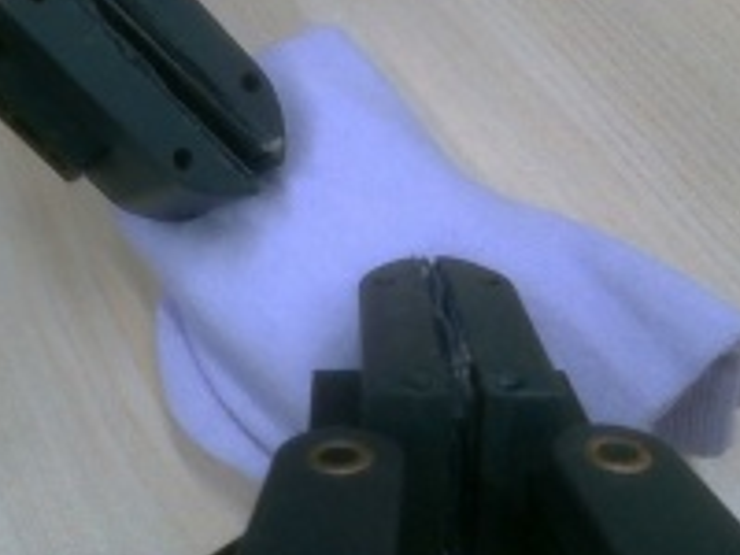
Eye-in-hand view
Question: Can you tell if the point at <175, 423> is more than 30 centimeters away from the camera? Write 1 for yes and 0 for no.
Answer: 0

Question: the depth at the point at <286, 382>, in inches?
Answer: 3.8 inches.

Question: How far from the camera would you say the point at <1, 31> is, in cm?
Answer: Roughly 9.8 centimeters from the viewpoint.

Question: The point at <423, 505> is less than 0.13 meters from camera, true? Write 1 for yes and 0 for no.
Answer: 1

